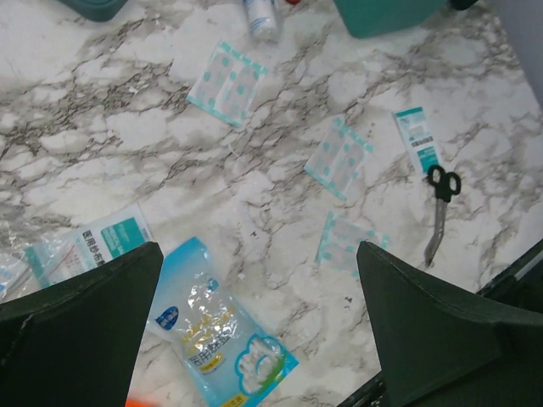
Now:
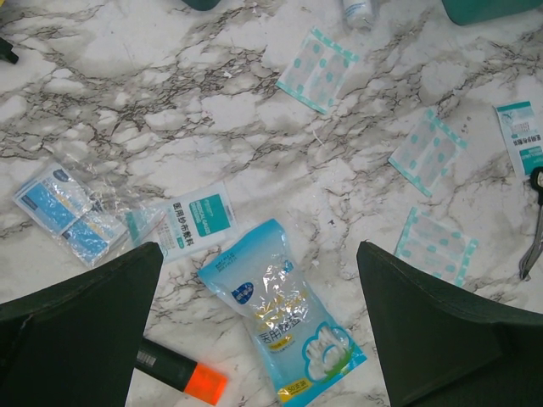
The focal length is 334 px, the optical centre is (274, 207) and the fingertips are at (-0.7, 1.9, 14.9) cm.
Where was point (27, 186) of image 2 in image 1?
out of view
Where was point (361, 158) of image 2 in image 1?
[277, 169]
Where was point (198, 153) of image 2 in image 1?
[107, 175]
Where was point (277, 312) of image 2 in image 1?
[206, 332]
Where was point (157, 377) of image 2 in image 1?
out of view
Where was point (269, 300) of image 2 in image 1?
[196, 321]
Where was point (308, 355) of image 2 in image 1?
[241, 370]
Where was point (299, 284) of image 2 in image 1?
[226, 300]
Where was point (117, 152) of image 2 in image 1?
[8, 181]
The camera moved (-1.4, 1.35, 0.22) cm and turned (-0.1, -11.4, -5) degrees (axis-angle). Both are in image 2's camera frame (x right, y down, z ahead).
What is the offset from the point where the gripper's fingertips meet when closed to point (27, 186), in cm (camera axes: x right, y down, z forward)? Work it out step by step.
In image 1: out of view, so can't triangulate
Depth ≈ 29.7 cm
Right of the camera ≈ -22.3 cm
Down from the camera ≈ -1.9 cm
Offset = (right, down, depth) - fingertips = (-22.3, -1.9, 29.7) - (-0.7, 1.9, 14.9) = (-21.6, -3.8, 14.8) cm
Would the fingertips close on that exact spot? no
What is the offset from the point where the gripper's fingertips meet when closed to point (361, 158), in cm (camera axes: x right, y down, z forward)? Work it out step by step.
In image 1: (277, 169)
Lens distortion: small
Corrected for the turn = (277, 169) rotated by (0.1, 11.4, 5) degrees = (348, 171)
Parallax in x = 348 - 361 = -13 px
Pixels from centre = 348 - 274 = 74 px
Depth = (focal length * move right - pixels from centre * move ahead) / parallax = (334 * (-1.4) - 74 * 0.22) / (-13) = (-467.6 - 16.28) / (-13) = -483.88 / (-13) = 37.2 cm
Right of the camera = (x - centre x) * depth / focal length = (361 - 274) * 37.2 / 334 = 9.7 cm
Down from the camera = (y - centre y) * depth / focal length = (158 - 207) * 37.2 / 334 = -5.5 cm
Offset = (right, down, depth) - fingertips = (9.7, -5.5, 37.2) - (-0.7, 1.9, 14.9) = (10.4, -7.4, 22.3) cm
Would the fingertips close on that exact spot? no
